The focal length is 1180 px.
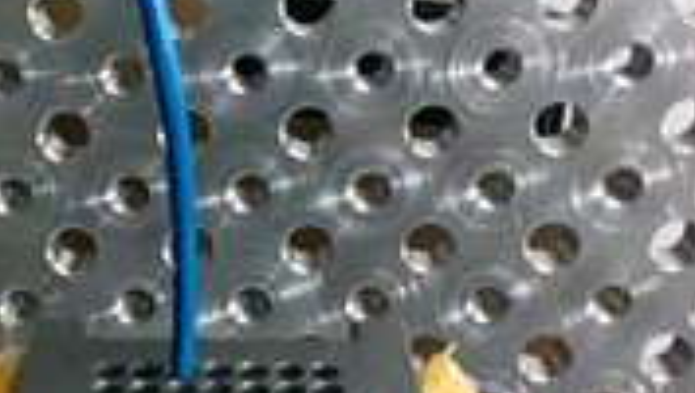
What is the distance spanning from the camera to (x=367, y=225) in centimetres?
19.8

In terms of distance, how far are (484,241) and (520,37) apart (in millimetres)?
34

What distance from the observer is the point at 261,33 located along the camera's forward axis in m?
0.188

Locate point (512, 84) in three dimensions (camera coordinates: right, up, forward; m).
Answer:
(0.026, 0.018, 0.194)

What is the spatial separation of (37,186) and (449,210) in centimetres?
6.9

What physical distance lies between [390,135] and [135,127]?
4.2 cm

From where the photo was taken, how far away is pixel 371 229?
199 millimetres

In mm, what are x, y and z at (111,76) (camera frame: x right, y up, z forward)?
(-38, 20, 190)

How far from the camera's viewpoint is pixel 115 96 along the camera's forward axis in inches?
7.44

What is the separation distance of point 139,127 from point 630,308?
0.288 feet

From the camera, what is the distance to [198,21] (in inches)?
7.37

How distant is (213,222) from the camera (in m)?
0.197

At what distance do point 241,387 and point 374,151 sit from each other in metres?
0.084

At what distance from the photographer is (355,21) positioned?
0.620 ft

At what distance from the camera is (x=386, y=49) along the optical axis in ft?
0.625

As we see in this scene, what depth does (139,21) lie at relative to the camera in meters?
0.187

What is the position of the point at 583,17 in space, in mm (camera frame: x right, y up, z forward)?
(36, 28, 192)

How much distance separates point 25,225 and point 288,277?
45mm
